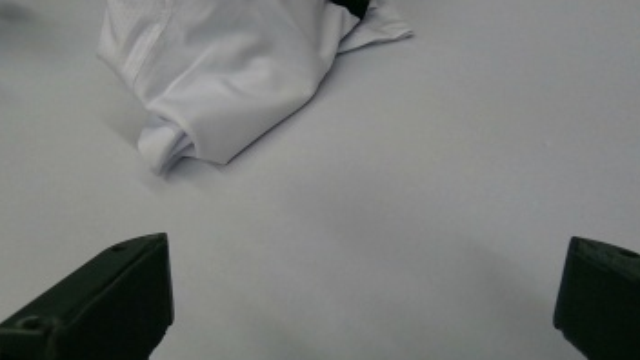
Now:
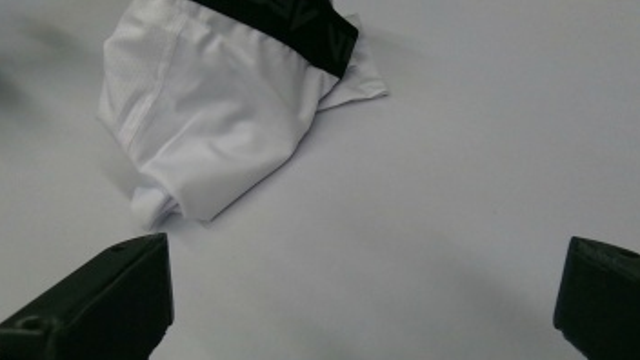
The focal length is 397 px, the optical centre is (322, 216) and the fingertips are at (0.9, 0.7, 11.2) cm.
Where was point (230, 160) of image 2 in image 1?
[247, 97]
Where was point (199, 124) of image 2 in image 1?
[212, 59]
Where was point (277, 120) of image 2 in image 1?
[296, 56]
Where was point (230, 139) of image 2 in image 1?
[245, 75]
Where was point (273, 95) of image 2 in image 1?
[293, 27]
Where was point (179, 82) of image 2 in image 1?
[189, 10]
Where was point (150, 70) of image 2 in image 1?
out of view
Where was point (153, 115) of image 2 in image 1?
[161, 47]
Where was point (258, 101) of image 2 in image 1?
[276, 34]
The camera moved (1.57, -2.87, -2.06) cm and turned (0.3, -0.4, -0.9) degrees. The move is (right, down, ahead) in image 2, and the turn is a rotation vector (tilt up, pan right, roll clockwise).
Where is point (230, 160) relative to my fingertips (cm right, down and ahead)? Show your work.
Match in image 1: (247, 97)
Lens distortion: small
Corrected for the turn = (247, 97) rotated by (-0.3, 0.4, 0.9) degrees = (252, 98)
Parallax in y = 98 - 160 = -62 px
Pixels from centre = 98 - 216 = -118 px
Depth = (focal length · move down - pixels from centre · move ahead) / parallax = (397 · (-2.87) - (-118) · (-2.06)) / (-62) = (-1139.39 - 243.08) / (-62) = -1382.47 / (-62) = 22.3 cm
Right of the camera = (x - centre x) · depth / focal length = (230 - 322) · 22.3 / 397 = -5.2 cm
Down from the camera = (y - centre y) · depth / focal length = (160 - 216) · 22.3 / 397 = -3.1 cm
From the fingertips = (right, down, depth) - fingertips = (-5.2, -3.1, 22.3) - (0.9, 0.7, 11.2) = (-6.1, -3.8, 11.1) cm
Between the fingers? no
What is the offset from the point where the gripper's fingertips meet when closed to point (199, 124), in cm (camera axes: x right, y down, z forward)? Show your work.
Match in image 1: (212, 59)
Lens distortion: small
Corrected for the turn = (212, 59) rotated by (-0.3, 0.4, 0.9) degrees = (218, 60)
Parallax in y = 60 - 124 = -64 px
Pixels from centre = 60 - 216 = -156 px
Depth = (focal length · move down - pixels from centre · move ahead) / parallax = (397 · (-2.87) - (-156) · (-2.06)) / (-64) = (-1139.39 - 321.36) / (-64) = -1460.75 / (-64) = 22.8 cm
Right of the camera = (x - centre x) · depth / focal length = (199 - 322) · 22.8 / 397 = -7.1 cm
Down from the camera = (y - centre y) · depth / focal length = (124 - 216) · 22.8 / 397 = -5.3 cm
From the fingertips = (right, down, depth) - fingertips = (-7.1, -5.3, 22.8) - (0.9, 0.7, 11.2) = (-8.0, -6.0, 11.6) cm
Between the fingers? no
